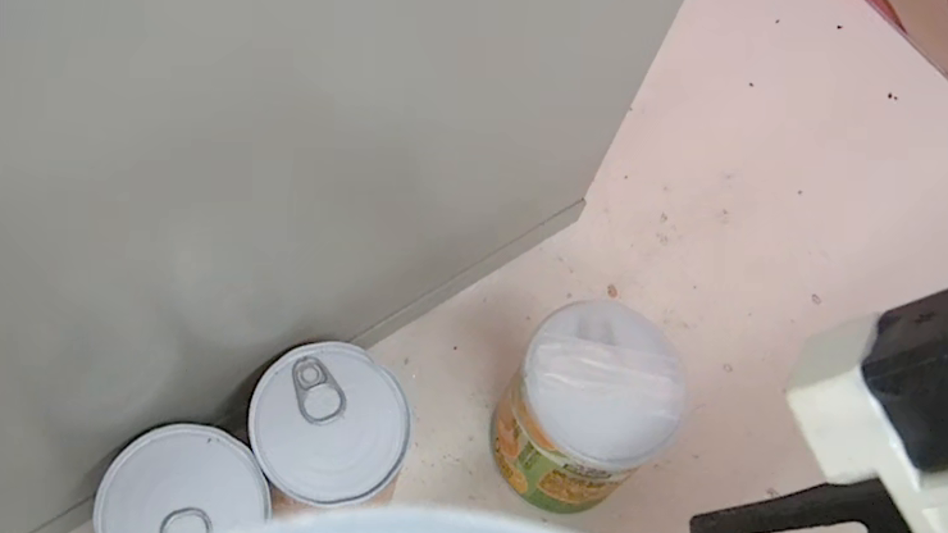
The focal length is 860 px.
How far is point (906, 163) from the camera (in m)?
0.571
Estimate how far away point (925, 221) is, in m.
0.553
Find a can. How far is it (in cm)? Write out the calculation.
Location: (328, 410)
Edge pixels: (248, 432), (411, 417)
Size in pixels = sqrt((411 - 248)**2 + (432 - 417)**2) = 164 px
Actual size ~ 7.5 cm
Distance = focal length * actual size / size in pixels = 860 * 7.5 / 164 = 39.3 cm
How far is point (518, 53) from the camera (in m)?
0.327
